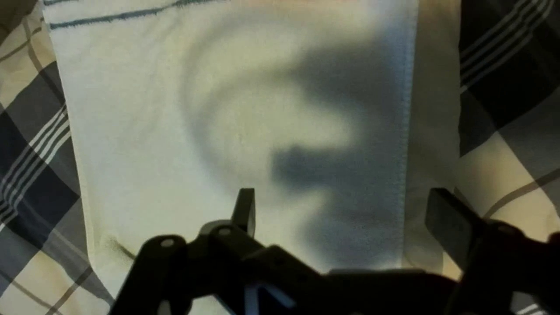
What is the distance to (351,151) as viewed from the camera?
0.293m

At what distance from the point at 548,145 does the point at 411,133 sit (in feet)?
0.602

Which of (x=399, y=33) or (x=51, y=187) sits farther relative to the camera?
(x=51, y=187)

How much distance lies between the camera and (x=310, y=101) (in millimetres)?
286

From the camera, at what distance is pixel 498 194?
1.217 ft

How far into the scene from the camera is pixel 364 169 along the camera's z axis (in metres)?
0.295

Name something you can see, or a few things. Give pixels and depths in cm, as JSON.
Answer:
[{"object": "striped white cloth", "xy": [153, 109], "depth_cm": 32.4}, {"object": "hem", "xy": [406, 130], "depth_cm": 28.4}]

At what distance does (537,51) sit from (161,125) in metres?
0.412

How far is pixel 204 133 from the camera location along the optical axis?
0.308 meters

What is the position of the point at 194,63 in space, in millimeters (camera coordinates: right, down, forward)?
(-79, -88, 291)

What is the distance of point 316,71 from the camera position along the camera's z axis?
27.9 centimetres

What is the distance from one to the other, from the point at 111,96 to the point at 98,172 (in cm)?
10.0

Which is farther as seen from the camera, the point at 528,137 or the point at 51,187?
the point at 51,187

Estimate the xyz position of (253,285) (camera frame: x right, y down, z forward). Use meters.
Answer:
(-0.008, 0.036, 0.092)

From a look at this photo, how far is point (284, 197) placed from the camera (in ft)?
1.039

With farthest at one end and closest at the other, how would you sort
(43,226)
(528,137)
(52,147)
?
1. (43,226)
2. (52,147)
3. (528,137)

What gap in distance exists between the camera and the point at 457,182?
1.227 feet

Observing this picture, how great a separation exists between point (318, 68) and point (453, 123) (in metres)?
0.146
